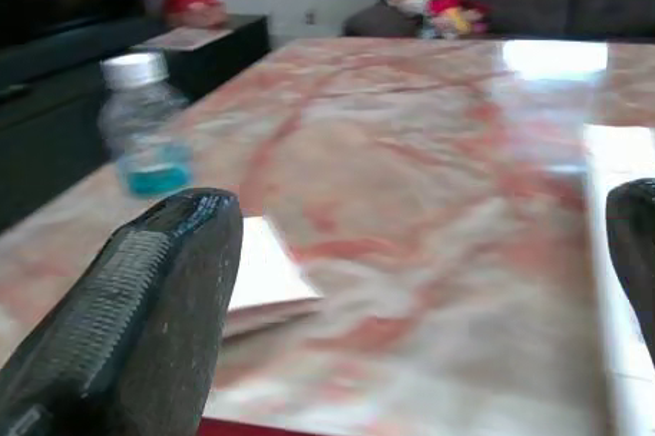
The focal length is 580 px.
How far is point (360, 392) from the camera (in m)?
0.288
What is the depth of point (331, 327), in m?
0.333
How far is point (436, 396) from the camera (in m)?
0.285
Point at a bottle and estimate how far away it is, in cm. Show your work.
Location: (139, 119)
Opposite edges: (140, 53), (148, 196)
Span in the image = √((148 − 140)² + (196 − 53)²) = 143 px
Physical span ≈ 9.5 cm
Distance = focal length × physical span / span in the image = 580 × 9.5 / 143 = 38.5 cm
